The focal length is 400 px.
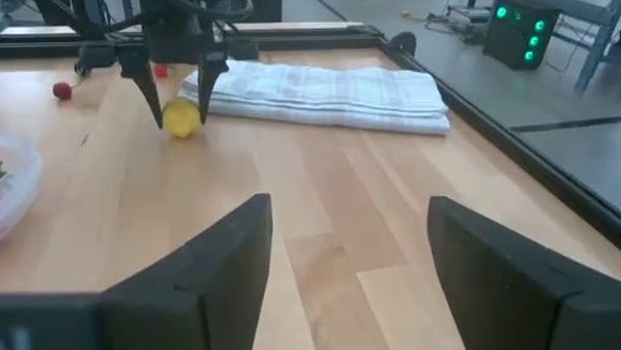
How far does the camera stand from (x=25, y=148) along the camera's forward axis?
13.91 inches

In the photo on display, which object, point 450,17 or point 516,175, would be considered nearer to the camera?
point 516,175

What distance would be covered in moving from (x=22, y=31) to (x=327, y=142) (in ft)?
2.10

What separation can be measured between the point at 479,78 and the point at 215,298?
324.2 centimetres

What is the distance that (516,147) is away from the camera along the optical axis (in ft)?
1.51

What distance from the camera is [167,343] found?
0.163 feet

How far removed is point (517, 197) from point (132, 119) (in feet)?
1.47

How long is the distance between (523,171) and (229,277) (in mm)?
453

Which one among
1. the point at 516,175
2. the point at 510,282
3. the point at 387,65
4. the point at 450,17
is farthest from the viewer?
the point at 450,17

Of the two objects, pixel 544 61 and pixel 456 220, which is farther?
pixel 544 61

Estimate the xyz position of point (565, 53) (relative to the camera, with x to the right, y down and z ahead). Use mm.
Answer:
(2108, -997, 3235)

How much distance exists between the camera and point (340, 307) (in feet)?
0.95

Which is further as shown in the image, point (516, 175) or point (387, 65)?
point (387, 65)

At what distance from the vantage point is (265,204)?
0.10m

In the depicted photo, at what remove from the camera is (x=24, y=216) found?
0.34 m

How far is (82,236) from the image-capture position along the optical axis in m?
0.33

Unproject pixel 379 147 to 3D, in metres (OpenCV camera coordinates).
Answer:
(0.082, -0.033, 0.473)

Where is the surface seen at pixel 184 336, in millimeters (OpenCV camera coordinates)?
(-17, 21, 54)

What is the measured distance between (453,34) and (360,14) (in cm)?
93.6

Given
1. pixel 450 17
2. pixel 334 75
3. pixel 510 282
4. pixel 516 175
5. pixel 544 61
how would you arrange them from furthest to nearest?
pixel 450 17, pixel 544 61, pixel 334 75, pixel 516 175, pixel 510 282

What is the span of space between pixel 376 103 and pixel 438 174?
0.14 m

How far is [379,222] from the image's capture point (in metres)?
0.36

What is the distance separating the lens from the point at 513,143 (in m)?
0.47
